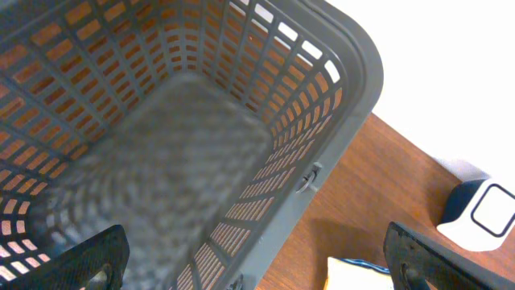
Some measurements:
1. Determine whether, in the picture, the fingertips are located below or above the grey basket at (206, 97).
below
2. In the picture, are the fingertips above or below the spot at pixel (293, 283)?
above
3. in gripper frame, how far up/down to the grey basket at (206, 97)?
down: 6.1 centimeters
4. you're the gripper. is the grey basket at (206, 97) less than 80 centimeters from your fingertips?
yep
